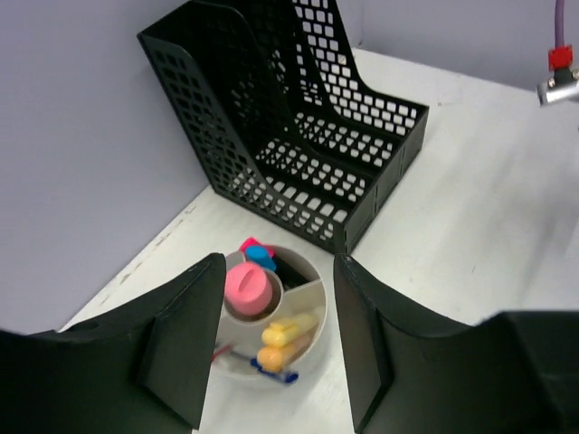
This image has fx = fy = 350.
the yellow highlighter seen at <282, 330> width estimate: 2.1 cm.
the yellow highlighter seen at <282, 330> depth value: 31.7 cm.
